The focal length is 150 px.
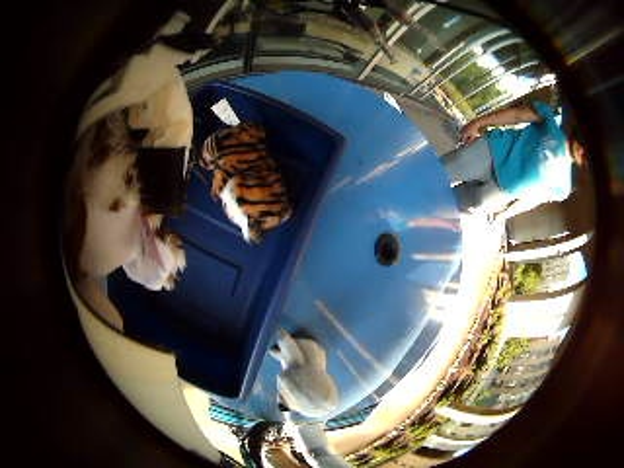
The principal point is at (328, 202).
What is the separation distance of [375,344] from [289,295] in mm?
243

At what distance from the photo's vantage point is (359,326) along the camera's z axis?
0.249 m

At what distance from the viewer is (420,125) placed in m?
1.886

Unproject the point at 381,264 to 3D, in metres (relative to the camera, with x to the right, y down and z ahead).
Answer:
(0.117, 0.103, 0.288)

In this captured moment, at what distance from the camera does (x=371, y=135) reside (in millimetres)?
354

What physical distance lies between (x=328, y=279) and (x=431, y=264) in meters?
0.338

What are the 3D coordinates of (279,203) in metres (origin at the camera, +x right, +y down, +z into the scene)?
(-0.055, -0.013, 0.173)

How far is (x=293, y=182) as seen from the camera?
0.789 ft

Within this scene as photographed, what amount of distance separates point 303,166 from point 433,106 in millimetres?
3758

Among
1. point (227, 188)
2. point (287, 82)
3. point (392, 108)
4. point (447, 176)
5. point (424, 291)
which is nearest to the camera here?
point (227, 188)

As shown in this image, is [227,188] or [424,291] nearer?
[227,188]

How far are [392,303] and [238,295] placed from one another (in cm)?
31.4

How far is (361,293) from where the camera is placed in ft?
0.862

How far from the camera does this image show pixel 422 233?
36.5 cm

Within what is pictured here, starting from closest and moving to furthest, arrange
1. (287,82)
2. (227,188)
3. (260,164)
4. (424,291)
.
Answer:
(227,188)
(260,164)
(287,82)
(424,291)

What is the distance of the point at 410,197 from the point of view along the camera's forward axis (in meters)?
0.368

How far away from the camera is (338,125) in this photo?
0.315 m

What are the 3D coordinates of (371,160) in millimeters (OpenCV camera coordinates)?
(111, -130, 333)

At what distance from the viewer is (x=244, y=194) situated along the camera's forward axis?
14.3 cm

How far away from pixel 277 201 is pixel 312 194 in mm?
44

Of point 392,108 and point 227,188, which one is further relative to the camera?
point 392,108

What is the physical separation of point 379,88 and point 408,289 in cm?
219.1

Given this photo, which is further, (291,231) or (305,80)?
(305,80)
